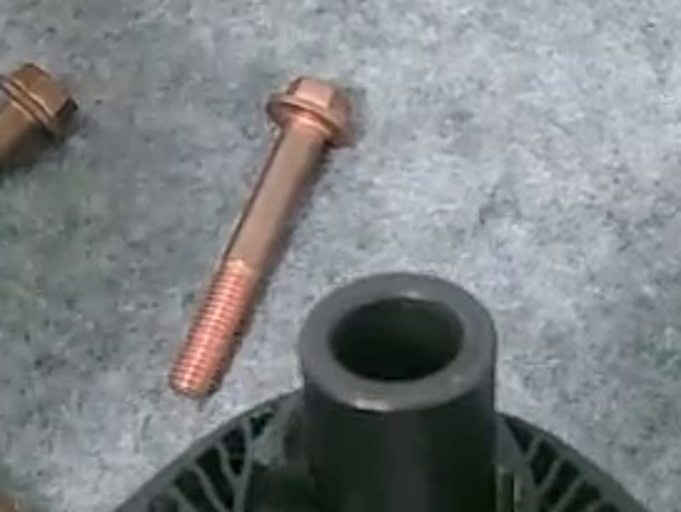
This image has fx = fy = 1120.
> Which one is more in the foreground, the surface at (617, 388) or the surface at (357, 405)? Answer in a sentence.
The closer one is the surface at (357, 405).
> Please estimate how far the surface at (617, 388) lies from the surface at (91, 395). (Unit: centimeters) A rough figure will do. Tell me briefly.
About 11 cm, straight-line.
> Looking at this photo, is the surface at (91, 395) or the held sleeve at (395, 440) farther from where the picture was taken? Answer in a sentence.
I think the surface at (91, 395).
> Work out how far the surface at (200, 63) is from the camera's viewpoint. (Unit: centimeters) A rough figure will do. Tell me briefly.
Roughly 28 cm from the viewpoint.
